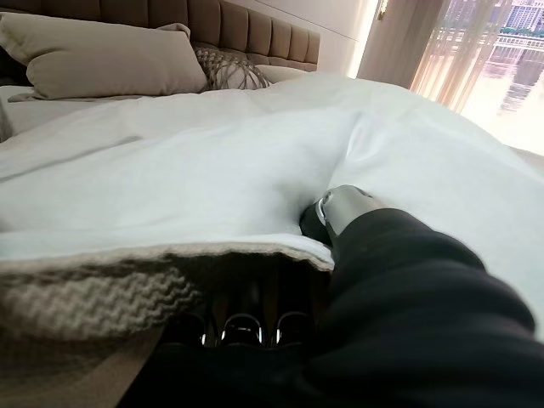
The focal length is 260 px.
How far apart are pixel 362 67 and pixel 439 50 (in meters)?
0.71

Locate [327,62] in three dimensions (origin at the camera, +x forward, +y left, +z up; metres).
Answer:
(2.255, -0.521, 1.219)

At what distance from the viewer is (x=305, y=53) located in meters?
1.82

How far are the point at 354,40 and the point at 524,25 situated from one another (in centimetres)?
130.8

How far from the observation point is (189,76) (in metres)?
1.03

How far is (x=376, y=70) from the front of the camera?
266.5cm

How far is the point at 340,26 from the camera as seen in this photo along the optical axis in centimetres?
214.2

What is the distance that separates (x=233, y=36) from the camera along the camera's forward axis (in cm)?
141.6

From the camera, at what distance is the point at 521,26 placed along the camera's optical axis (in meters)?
2.10

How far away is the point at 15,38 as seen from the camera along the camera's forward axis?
775 millimetres

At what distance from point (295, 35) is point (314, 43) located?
0.695 ft

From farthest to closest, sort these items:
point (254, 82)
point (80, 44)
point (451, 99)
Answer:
1. point (451, 99)
2. point (254, 82)
3. point (80, 44)

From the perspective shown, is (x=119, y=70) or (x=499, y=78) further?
(x=499, y=78)

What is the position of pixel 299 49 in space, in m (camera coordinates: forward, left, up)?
(1.765, -0.221, 1.039)

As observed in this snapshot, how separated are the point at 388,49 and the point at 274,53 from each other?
1565 millimetres

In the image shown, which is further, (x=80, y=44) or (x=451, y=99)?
(x=451, y=99)

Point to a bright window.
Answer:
(510, 33)

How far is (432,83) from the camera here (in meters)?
2.65
